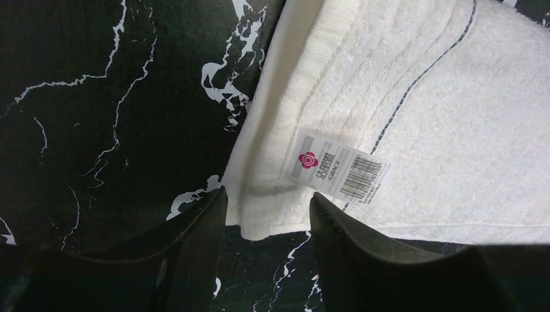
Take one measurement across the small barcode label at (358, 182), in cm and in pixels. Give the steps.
Real size ≈ 2.1 cm
Opposite edges: (352, 196), (369, 160)
Size in pixels = √((369 − 352)² + (196 − 160)²) = 40 px
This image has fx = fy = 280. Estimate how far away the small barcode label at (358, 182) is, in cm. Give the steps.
Distance from the camera = focal length × real size / size in pixels = 280 × 2.1 / 40 = 14.7 cm
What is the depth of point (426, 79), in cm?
15.1
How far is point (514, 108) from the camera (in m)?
0.18
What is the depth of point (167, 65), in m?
0.11
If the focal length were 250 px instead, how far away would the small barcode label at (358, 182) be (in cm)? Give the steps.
Distance from the camera = focal length × real size / size in pixels = 250 × 2.1 / 40 = 13.1 cm
